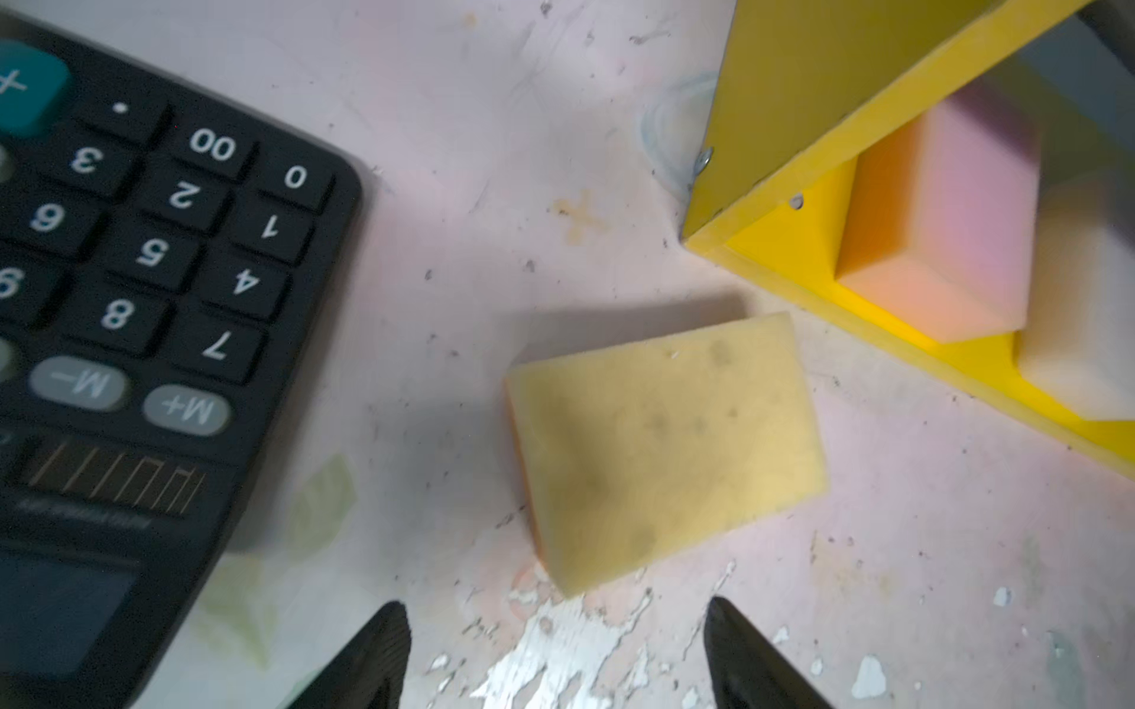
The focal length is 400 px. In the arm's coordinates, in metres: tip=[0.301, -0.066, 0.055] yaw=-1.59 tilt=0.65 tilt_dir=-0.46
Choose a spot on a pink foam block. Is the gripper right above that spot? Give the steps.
Pink foam block: at (936, 252)
Going straight down, the gripper lands at: (505, 559)
Error right in the picture ≈ 0.159 m
Error up in the picture ≈ 0.106 m
Picture right, in the arm's axes = (cos(yaw), sin(yaw)) = (cos(-1.59), sin(-1.59)) = (-0.019, -1.000)
Picture up, in the arm's axes = (-sin(yaw), cos(yaw)) = (1.000, -0.019)
Move = error right × picture right + error up × picture up = 0.159 × (-0.019, -1.000) + 0.106 × (1.000, -0.019) = (0.103, -0.161) m
Goal = tip + move = (0.301, -0.066) + (0.103, -0.161) = (0.404, -0.227) m
Distance to move = √(0.103² + (-0.161)²) = 0.191 m
Lined up (within 0.02 m)? 0.191 ≥ 0.02, so no
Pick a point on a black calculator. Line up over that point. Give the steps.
Black calculator: at (175, 212)
Going straight down, the gripper lands at: (505, 559)
Error right in the picture ≈ -0.093 m
Error up in the picture ≈ 0.095 m
Picture right, in the arm's axes = (cos(yaw), sin(yaw)) = (cos(-1.59), sin(-1.59)) = (-0.019, -1.000)
Picture up, in the arm's axes = (-sin(yaw), cos(yaw)) = (1.000, -0.019)
Move = error right × picture right + error up × picture up = -0.093 × (-0.019, -1.000) + 0.095 × (1.000, -0.019) = (0.097, 0.091) m
Goal = tip + move = (0.301, -0.066) + (0.097, 0.091) = (0.398, 0.025) m
Distance to move = √(0.097² + 0.091²) = 0.133 m
Lined up to begin with (within 0.02 m)? 0.133 ≥ 0.02, so no
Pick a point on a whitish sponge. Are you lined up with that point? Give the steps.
Whitish sponge: at (668, 439)
Going straight down, the gripper lands at: (505, 559)
Error right in the picture ≈ 0.052 m
Error up in the picture ≈ 0.039 m
Picture right, in the arm's axes = (cos(yaw), sin(yaw)) = (cos(-1.59), sin(-1.59)) = (-0.019, -1.000)
Picture up, in the arm's axes = (-sin(yaw), cos(yaw)) = (1.000, -0.019)
Move = error right × picture right + error up × picture up = 0.052 × (-0.019, -1.000) + 0.039 × (1.000, -0.019) = (0.038, -0.053) m
Goal = tip + move = (0.301, -0.066) + (0.038, -0.053) = (0.339, -0.119) m
Distance to move = √(0.038² + (-0.053)²) = 0.065 m
Lined up (within 0.02 m)? 0.065 ≥ 0.02, so no
